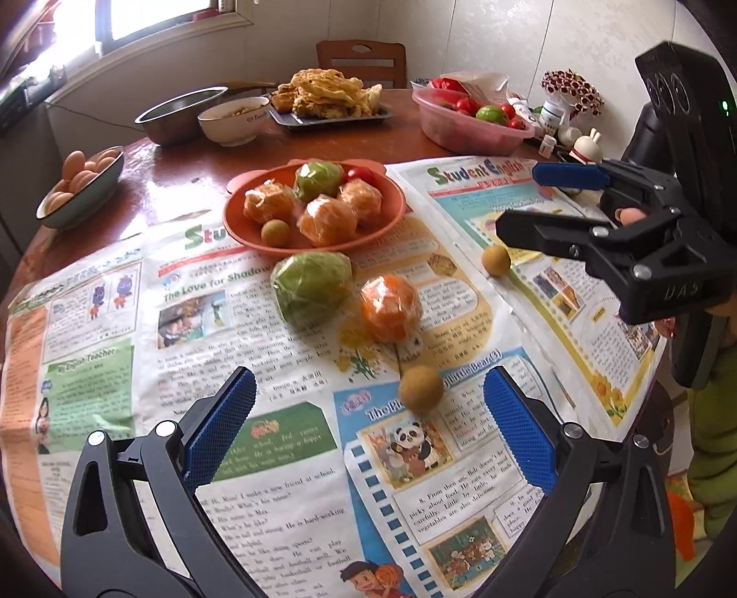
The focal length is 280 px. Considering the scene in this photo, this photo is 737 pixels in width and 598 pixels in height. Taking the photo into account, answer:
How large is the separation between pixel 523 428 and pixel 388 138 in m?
0.42

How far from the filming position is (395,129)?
417 millimetres

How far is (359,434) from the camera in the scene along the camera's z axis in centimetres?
14.4

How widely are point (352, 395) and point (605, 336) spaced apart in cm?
23.9

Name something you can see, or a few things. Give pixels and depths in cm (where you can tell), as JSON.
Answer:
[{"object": "wrapped green fruit", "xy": [311, 288], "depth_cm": 16.1}, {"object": "orange plate", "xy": [387, 221]}]

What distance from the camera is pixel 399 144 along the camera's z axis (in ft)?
1.24

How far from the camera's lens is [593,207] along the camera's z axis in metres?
0.35

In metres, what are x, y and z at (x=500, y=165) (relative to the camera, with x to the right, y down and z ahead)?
(0.192, -0.186, 0.349)

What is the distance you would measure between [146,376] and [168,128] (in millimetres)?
416

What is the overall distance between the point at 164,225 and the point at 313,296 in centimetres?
19.7

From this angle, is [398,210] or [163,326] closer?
[163,326]

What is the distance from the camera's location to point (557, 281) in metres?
0.23

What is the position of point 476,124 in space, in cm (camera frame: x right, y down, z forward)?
(14.2, -22.4, 30.6)

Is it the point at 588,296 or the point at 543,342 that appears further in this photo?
the point at 588,296

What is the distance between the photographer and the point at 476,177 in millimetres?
327

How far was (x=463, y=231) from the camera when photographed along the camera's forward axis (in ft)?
0.85

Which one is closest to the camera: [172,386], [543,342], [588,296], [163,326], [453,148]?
[172,386]

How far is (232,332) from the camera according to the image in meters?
0.17
